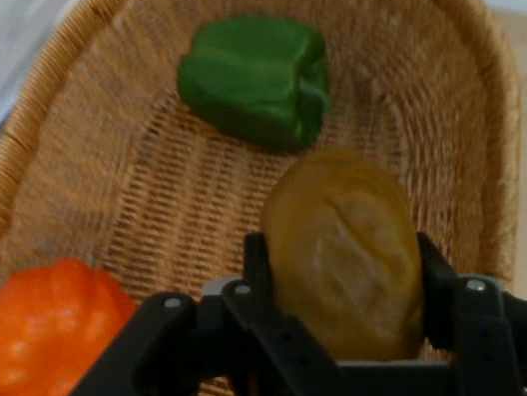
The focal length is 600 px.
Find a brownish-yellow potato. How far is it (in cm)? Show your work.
Location: (344, 255)
Edge pixels: (269, 260), (419, 250)
Size in the image = sqrt((419 - 269)^2 + (260 - 250)^2) = 150 px
Physical size: about 3.9 cm
Distance = focal length * physical size / size in the image = 600 * 3.9 / 150 = 15.6 cm
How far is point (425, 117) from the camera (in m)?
0.35
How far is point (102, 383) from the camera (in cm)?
10.5
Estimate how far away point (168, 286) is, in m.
0.35
